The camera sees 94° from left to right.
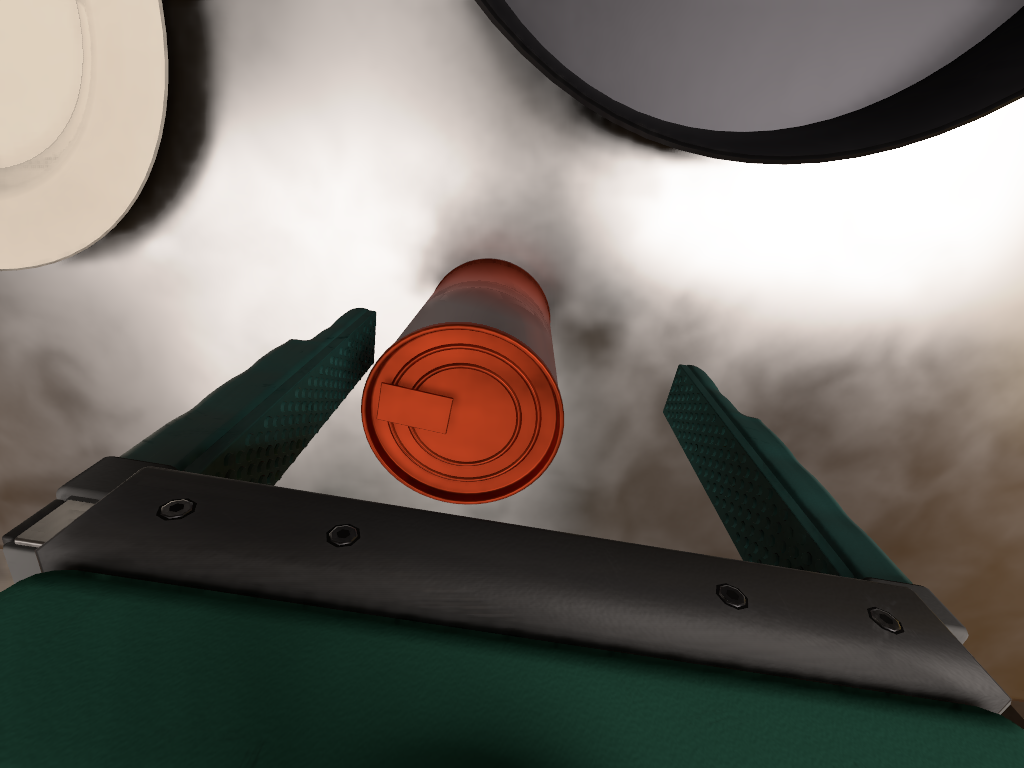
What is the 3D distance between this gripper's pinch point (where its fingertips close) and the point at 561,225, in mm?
85

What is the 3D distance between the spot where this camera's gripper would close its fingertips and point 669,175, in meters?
0.121

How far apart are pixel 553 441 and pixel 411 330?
6.0 centimetres

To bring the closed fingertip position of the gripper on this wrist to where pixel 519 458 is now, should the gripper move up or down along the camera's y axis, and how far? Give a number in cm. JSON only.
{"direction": "down", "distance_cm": 3.5}

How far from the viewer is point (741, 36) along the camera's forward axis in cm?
20.8

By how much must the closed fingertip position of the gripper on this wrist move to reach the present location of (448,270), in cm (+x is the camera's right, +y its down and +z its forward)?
(-4.0, -5.2, 5.1)

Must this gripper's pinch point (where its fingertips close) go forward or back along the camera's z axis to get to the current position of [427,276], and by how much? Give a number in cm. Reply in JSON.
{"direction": "forward", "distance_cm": 5.2}

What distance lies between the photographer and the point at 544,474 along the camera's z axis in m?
0.310

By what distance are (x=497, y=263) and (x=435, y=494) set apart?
0.418ft

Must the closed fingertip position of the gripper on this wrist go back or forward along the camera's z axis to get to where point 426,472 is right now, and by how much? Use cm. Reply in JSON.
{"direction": "back", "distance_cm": 3.5}

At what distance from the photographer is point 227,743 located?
4.4 centimetres

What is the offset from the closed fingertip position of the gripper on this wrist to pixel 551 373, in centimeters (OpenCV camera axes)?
(0.7, 0.6, -5.5)

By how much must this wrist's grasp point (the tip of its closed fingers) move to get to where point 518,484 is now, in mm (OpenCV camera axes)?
(-3, 45, -37)

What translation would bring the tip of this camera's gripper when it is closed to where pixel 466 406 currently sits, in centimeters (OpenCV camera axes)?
(-2.1, 1.7, -4.7)

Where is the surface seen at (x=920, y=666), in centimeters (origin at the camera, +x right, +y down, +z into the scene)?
(5.6, 3.9, 6.6)

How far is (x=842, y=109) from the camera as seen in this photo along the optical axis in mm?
218

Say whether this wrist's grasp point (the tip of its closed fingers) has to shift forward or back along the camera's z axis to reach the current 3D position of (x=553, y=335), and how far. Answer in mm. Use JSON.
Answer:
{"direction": "forward", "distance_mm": 63}

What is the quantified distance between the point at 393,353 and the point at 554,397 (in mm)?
54

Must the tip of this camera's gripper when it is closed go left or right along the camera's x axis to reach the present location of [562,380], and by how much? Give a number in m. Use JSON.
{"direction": "right", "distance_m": 0.024}

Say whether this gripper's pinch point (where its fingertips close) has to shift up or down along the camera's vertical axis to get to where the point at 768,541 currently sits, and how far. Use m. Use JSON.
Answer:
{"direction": "down", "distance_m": 0.049}
